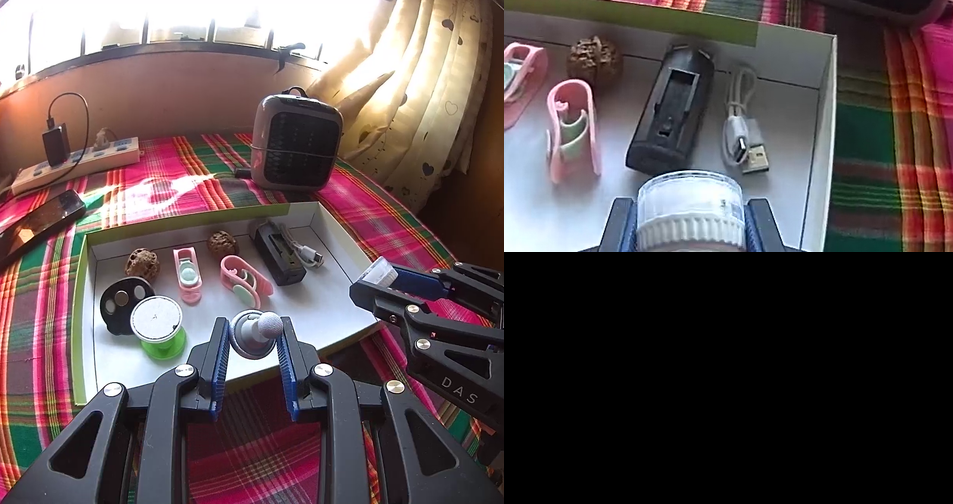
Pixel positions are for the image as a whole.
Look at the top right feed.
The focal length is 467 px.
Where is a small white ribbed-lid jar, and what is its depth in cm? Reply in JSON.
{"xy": [691, 221], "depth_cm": 10.2}
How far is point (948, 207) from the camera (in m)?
0.180
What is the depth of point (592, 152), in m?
0.187
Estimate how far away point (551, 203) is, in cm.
18.7
